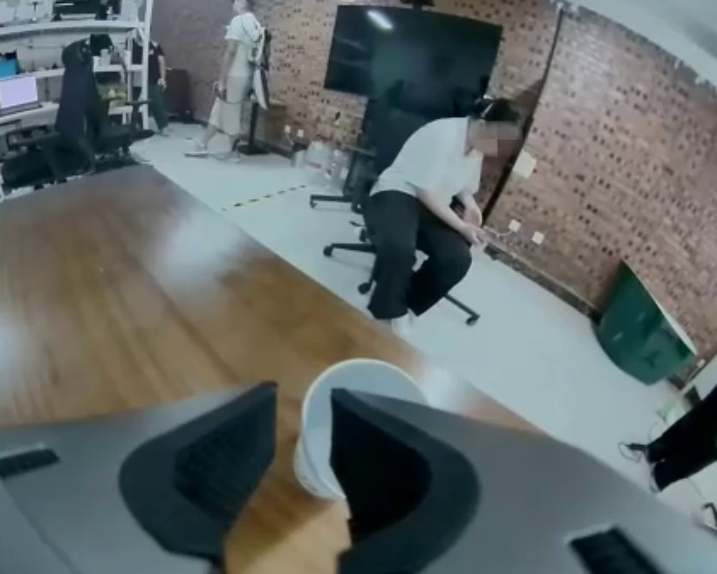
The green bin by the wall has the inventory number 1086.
Q1. please estimate depth for point column 506, row 246
Use centimeters.
A1. 240.7

Q2. Distance between the cup @ column 317, row 426 and point column 338, row 372 please
Use centimeters.
A2. 8.5

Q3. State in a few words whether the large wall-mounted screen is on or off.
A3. It looks off.

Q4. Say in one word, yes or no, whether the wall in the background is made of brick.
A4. Yes

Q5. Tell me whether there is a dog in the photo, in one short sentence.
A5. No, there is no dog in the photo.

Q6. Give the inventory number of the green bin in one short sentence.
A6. The green bin's inventory number is 1086.

Q7. Which is farther from the spot the photo was taken from, the cup @ column 317, row 426 or point column 295, row 474?
A7. cup @ column 317, row 426

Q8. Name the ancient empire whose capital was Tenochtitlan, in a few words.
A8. The Aztec Empire

